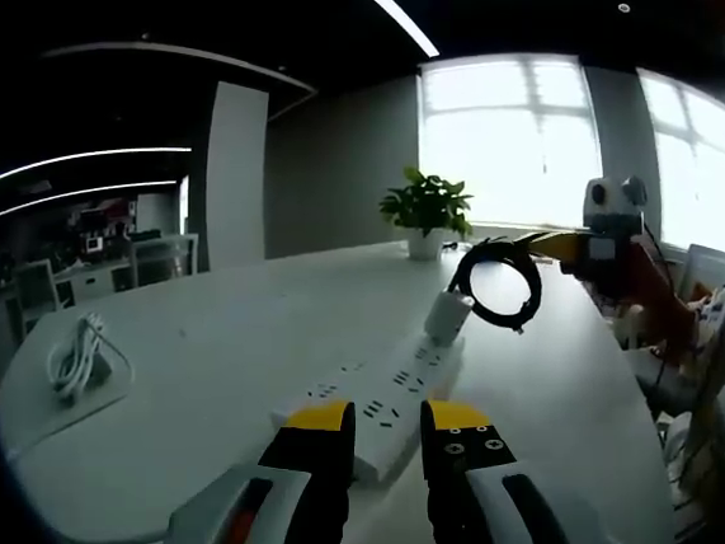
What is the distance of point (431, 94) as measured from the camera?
2175 mm

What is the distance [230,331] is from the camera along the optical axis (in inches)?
14.77

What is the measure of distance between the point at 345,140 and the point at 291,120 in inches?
43.06

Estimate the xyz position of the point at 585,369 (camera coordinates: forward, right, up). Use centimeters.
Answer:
(21.4, 25.6, -11.3)

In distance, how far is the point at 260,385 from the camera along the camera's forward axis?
0.788 ft

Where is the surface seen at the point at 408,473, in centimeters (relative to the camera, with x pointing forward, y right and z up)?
(13.3, 2.7, -12.8)

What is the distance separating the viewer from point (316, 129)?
2.96 m

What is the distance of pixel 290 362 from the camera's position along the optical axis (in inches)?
11.36

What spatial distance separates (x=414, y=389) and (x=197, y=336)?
338 millimetres

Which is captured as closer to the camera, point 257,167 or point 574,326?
point 574,326

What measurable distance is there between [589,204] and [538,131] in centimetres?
215.9

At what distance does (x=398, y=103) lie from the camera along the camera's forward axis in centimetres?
235.4

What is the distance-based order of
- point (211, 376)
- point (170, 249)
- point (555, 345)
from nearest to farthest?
point (211, 376) < point (555, 345) < point (170, 249)

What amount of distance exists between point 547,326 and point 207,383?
0.47 m

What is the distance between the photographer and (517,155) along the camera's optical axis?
1823 millimetres

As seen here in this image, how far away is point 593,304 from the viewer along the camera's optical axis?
409 mm

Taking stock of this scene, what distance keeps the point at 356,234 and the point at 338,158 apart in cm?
91.1

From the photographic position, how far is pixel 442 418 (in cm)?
8.8

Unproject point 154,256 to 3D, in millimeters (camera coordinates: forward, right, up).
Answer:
(1174, -1180, 92)

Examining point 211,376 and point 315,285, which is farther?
point 315,285

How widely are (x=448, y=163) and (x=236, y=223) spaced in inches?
86.78

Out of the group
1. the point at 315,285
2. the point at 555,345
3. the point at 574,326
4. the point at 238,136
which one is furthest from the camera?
the point at 238,136

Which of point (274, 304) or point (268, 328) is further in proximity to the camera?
point (274, 304)
